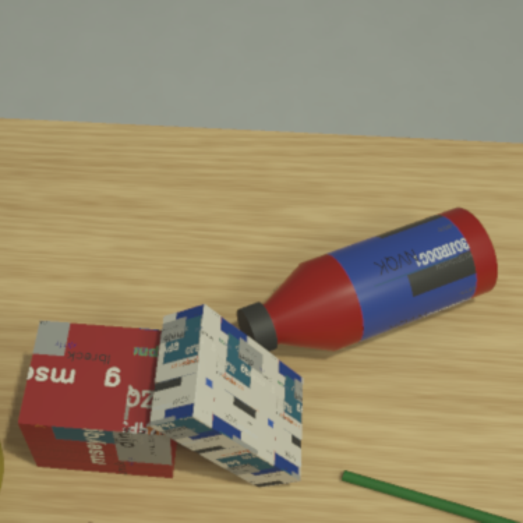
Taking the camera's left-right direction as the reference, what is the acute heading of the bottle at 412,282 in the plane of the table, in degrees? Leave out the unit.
25
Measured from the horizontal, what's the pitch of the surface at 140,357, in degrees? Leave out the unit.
0
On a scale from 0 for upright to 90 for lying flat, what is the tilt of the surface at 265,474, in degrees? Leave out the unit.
0
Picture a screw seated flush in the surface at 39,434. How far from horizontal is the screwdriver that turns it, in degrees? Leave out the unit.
0
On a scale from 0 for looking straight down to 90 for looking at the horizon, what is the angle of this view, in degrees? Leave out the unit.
33
